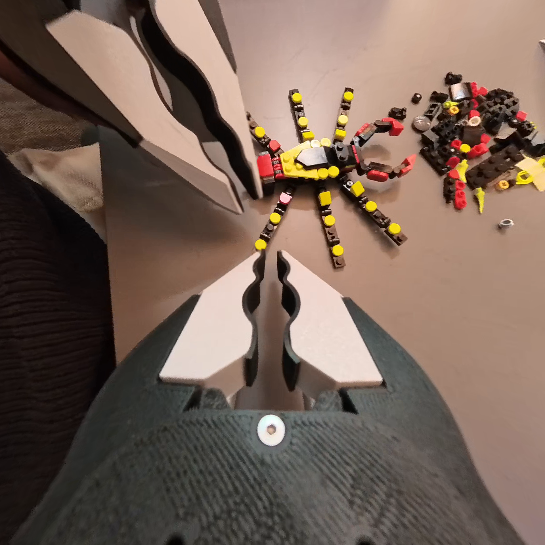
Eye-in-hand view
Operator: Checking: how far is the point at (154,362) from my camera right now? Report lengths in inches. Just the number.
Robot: 2.7
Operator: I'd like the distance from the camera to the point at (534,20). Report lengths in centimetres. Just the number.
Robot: 23.3
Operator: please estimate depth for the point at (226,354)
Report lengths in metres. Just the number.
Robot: 0.071
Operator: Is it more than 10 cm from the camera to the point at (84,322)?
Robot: yep
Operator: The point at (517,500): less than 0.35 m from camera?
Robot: yep
